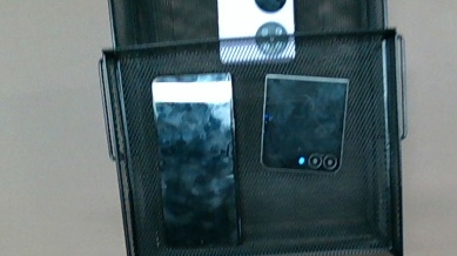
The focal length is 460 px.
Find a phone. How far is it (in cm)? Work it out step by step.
Position in the image: (194, 114)
Endpoints: (191, 75), (202, 246)
Size in pixels = sqrt((202 - 191)**2 + (246 - 75)**2) = 171 px
Physical size ~ 15.8 cm
Depth = focal length * physical size / size in pixels = 460 * 15.8 / 171 = 42.5 cm
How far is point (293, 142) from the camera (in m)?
0.406
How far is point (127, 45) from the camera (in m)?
0.445
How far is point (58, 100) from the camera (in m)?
0.540
